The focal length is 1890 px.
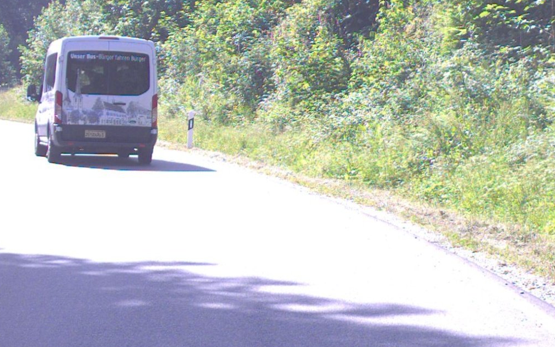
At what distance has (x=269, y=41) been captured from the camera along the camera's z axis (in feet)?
177

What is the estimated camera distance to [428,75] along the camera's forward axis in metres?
37.8

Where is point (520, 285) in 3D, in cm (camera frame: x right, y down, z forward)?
(191, 87, 1483)

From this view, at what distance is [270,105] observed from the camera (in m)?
52.8

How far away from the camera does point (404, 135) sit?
36.2 meters

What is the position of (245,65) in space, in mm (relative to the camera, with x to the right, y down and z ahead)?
(-913, -3065, 53950)

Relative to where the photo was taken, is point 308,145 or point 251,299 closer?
point 251,299

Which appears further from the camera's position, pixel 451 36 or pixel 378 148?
pixel 451 36

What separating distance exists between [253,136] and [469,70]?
15.3 meters

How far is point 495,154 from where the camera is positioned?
29520mm

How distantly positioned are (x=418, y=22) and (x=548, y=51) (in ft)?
32.1

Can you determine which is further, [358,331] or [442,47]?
[442,47]

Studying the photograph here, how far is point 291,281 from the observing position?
15.0 meters

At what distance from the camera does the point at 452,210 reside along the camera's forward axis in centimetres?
2404

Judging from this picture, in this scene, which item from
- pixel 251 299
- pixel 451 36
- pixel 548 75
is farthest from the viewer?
pixel 451 36

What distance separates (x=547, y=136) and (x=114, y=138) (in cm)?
877

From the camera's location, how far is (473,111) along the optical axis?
30.5 metres

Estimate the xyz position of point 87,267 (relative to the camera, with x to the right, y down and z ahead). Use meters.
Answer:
(-1.60, 0.79, 15.96)

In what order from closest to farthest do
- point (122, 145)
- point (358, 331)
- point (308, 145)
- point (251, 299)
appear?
point (358, 331)
point (251, 299)
point (122, 145)
point (308, 145)

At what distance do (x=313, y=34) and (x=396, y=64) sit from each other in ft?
15.6

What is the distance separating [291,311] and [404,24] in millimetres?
30496

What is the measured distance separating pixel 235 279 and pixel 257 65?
38781 mm

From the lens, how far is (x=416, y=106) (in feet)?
122
